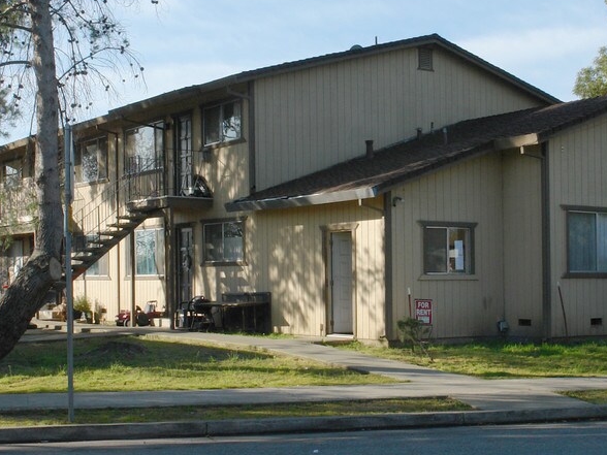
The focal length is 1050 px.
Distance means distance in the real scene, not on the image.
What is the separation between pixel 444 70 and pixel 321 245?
23.9ft

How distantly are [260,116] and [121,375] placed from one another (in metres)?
9.18

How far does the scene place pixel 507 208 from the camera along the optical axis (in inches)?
876

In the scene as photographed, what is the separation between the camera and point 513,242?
2203cm

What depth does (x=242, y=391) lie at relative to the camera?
14.5 m

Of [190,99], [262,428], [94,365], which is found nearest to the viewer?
[262,428]

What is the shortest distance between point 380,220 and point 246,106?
17.5 ft

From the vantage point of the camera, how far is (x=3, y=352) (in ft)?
61.7

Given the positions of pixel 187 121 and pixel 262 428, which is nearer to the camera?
pixel 262 428

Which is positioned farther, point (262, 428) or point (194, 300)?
point (194, 300)

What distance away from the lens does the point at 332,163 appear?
82.9 feet

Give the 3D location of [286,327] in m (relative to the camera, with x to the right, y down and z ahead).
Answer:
(-0.37, 2.24, 23.61)

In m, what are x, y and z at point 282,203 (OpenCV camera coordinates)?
(-0.44, -0.51, 22.26)

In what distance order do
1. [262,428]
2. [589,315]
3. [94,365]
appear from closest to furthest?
[262,428] < [94,365] < [589,315]

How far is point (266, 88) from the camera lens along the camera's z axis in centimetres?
2428

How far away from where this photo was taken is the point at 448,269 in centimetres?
2145

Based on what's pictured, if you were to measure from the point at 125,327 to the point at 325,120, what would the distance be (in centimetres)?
784

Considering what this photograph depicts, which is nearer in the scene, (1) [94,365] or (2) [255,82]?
(1) [94,365]

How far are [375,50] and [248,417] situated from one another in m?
14.8

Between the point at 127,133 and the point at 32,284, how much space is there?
1177cm

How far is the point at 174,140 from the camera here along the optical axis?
90.6 feet

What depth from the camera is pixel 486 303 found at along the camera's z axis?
21923mm

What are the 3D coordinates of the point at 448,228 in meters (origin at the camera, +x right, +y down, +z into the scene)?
(2.99, 0.02, 21.41)
